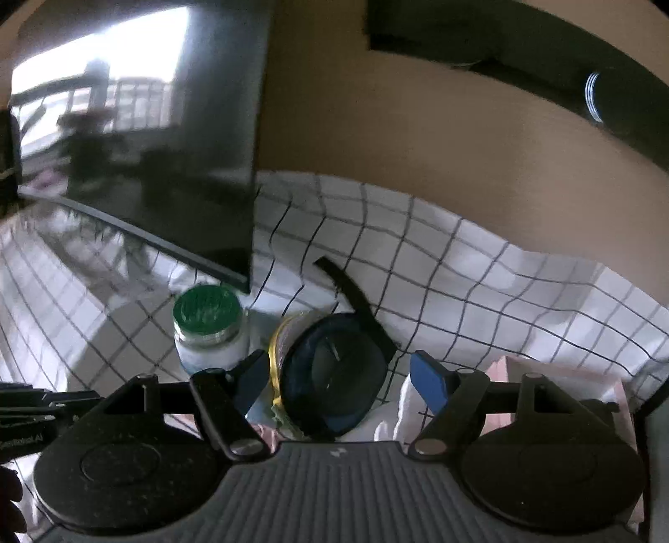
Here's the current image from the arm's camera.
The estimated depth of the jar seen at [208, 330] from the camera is 24.3 cm.
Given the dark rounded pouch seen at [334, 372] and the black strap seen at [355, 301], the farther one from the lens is the black strap.
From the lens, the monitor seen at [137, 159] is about 25.1 cm away.
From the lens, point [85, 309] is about 26.8 cm away.
